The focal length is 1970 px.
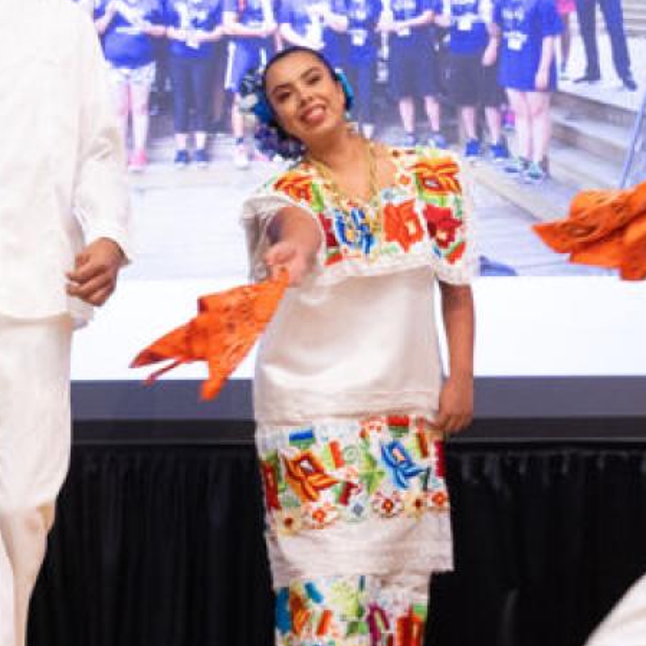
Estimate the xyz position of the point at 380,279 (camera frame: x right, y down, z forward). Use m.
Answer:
(0.12, -0.09, 4.23)

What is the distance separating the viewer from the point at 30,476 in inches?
134

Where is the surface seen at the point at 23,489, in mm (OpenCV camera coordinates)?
(-514, 287, 3391)

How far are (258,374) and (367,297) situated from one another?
289 millimetres

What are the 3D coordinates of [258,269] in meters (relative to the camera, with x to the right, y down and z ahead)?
(-0.14, -0.11, 4.21)

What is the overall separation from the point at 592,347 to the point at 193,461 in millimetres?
988

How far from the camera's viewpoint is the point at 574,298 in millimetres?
4689

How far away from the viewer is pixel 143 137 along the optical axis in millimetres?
4754

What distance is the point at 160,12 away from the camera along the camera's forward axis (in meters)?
4.78

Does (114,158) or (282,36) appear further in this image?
(282,36)

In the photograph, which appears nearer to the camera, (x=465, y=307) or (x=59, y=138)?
(x=59, y=138)

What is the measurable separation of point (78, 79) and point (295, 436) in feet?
3.14

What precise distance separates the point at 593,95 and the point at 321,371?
1.07 meters

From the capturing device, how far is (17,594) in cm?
346

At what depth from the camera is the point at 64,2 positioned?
3.67m

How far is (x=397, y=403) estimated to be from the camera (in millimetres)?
4181

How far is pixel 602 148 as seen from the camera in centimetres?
470

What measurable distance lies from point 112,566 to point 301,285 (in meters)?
0.97

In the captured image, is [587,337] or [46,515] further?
[587,337]

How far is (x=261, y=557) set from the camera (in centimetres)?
474

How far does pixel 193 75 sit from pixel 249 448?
0.91 metres
